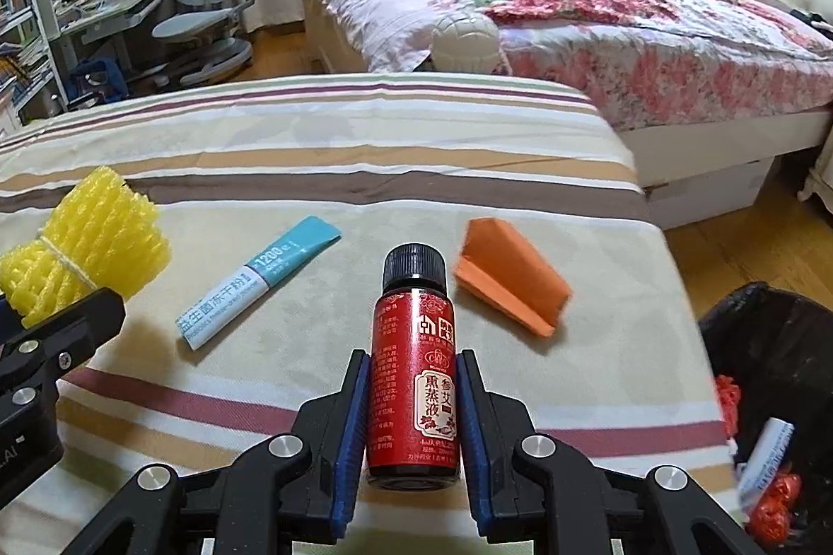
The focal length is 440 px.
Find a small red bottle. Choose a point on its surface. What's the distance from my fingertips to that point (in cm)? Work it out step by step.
Where the fingertips would meet: pixel (418, 378), depth ≈ 12.9 cm
Small red bottle: pixel (413, 365), depth ≈ 10.6 cm
Ahead = object depth - fingertip depth = 10.6 - 12.9 = -2.3 cm
Right of the fingertips ≈ -0.1 cm
Down from the fingertips ≈ -1.0 cm
Distance = sqrt(ahead^2 + right^2 + down^2) = sqrt((-2.3)^2 + (-0.1)^2 + (-1.0)^2) = 2.5 cm
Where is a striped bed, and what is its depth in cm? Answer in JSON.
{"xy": [342, 140], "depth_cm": 28.8}
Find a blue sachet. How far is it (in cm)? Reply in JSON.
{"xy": [257, 288], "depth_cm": 18.7}
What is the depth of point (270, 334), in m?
0.178
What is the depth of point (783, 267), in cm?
101.7
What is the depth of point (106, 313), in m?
0.123
